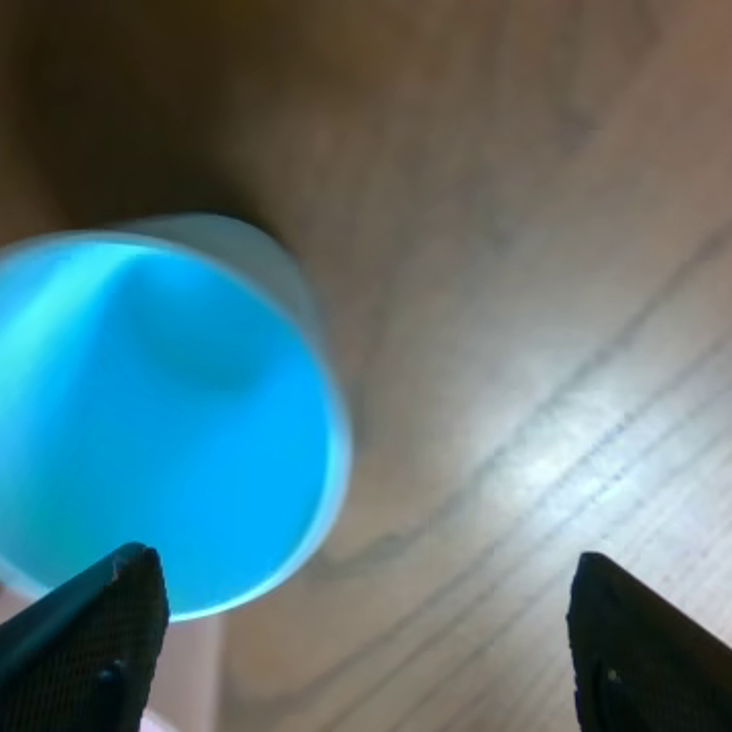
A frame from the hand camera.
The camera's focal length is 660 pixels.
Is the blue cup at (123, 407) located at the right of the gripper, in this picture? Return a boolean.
false

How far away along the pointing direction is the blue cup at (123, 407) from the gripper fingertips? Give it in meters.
0.079 m

